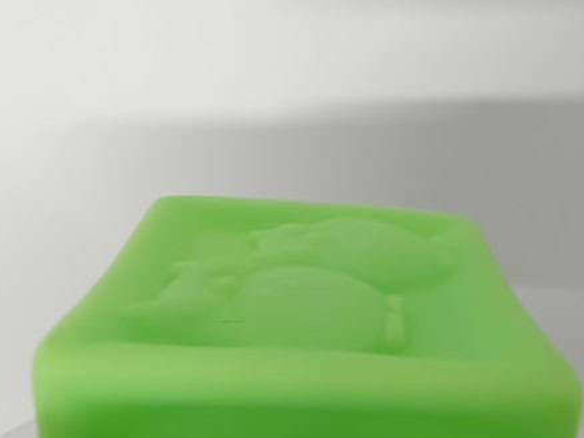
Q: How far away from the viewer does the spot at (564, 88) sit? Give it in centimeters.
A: The camera is 18.4 centimeters from the spot at (564, 88).
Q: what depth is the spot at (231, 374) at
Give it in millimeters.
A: Its depth is about 71 millimeters.
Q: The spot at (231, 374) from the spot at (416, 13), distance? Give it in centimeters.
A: About 13.6 centimeters, straight-line.
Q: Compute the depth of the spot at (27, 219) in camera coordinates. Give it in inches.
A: 8.0 inches or so.
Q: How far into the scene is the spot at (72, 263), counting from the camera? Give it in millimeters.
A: Somewhere near 207 millimeters.
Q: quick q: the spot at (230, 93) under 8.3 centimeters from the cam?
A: No
